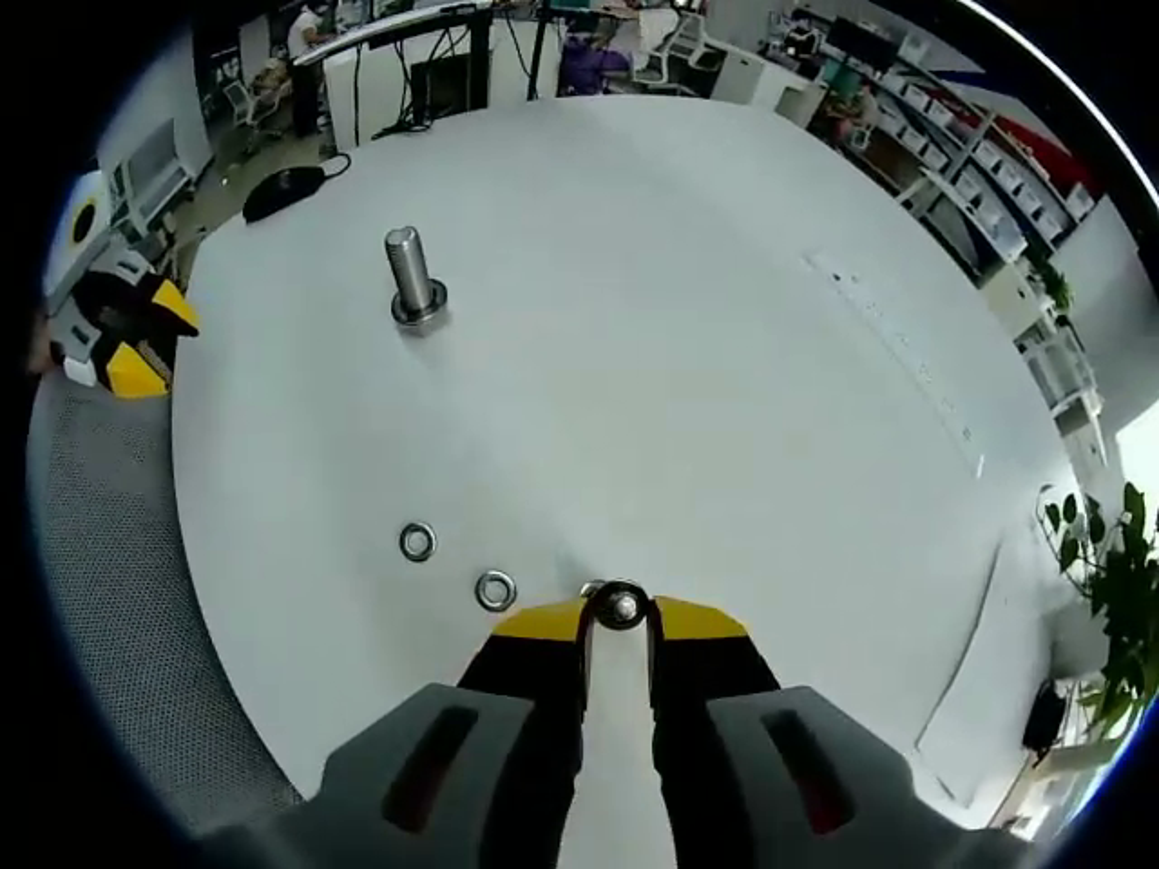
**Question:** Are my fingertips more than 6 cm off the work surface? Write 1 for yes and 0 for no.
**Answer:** 0.

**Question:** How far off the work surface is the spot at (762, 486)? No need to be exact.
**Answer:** About 0 cm.

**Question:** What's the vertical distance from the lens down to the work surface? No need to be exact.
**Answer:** About 18 cm.

